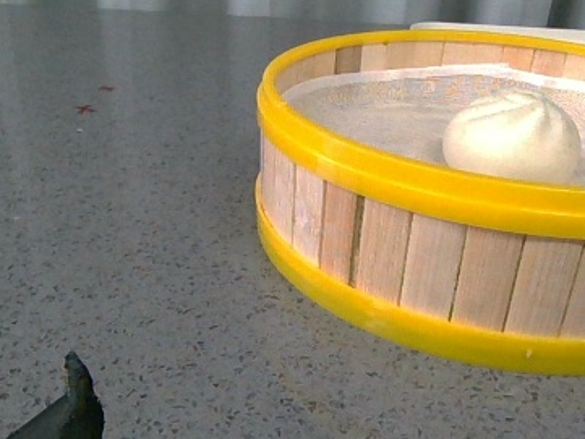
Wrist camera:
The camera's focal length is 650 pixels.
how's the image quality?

a bit soft and grainy

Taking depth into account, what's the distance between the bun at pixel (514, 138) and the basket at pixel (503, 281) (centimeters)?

8.6 cm

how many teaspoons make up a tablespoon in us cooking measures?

there are three teaspoons in one tablespoon.

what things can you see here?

there's a round steamer basket with a pale liner and a bun in it, a speckled grey surface, and a dark gripper tip at the edge.

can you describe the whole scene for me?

a round wooden-slatted steamer with yellow bands sits on a speckled grey surface, running off the right side of the view. inside it, a white pleated bun rests on a pale liner. a couple of small red marks show on the surface to the left, and a dark gripper tip pokes in at the bottom left.

